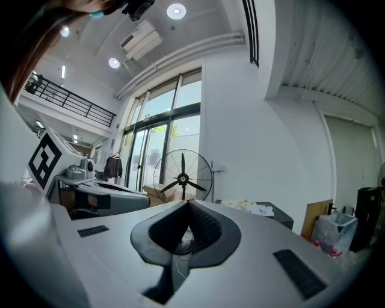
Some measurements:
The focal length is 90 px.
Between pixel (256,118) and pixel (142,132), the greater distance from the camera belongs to pixel (142,132).
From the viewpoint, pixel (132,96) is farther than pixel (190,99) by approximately 1.22 meters.
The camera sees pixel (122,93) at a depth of 3.19 meters.
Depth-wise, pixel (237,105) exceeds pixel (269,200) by 0.41 meters.
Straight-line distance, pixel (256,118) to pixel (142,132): 2.87 meters.
